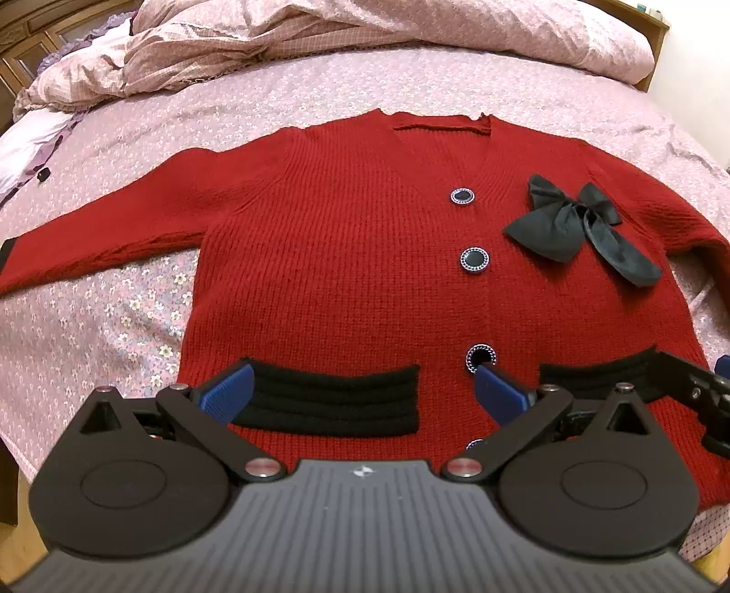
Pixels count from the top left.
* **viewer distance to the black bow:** 261 mm.
